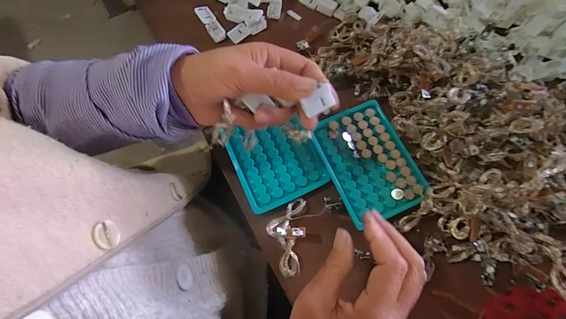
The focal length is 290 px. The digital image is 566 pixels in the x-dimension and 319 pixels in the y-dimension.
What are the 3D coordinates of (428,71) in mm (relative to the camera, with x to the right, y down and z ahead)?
(175, -106, 347)

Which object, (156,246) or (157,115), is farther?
(156,246)

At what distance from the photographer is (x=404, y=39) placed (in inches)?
14.46

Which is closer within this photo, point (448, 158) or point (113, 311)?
point (113, 311)

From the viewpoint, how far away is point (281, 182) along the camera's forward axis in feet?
1.112

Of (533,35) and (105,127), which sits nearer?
(105,127)

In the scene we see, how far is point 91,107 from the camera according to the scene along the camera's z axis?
26.0 cm

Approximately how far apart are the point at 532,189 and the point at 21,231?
0.415 m

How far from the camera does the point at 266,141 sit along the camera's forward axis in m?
0.352

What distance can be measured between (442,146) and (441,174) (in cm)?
3.0

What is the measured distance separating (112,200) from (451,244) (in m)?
0.338

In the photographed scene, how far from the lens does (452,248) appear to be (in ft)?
1.024

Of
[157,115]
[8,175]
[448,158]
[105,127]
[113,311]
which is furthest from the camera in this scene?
[448,158]

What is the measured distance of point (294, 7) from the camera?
16.78 inches

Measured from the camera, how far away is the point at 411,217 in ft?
1.055

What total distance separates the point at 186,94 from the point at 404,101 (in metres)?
0.256

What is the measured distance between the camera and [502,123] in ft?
1.001

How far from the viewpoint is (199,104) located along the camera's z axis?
258mm

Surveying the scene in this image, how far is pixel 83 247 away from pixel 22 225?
39mm

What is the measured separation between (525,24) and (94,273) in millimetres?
564

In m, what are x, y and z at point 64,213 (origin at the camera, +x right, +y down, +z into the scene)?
(-0.157, 0.039, 0.208)

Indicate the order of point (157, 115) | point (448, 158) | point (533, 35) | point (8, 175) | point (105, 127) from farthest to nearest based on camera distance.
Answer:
1. point (533, 35)
2. point (448, 158)
3. point (105, 127)
4. point (157, 115)
5. point (8, 175)

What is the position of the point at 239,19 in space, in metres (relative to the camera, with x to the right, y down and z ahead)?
(-0.062, -0.196, 0.409)
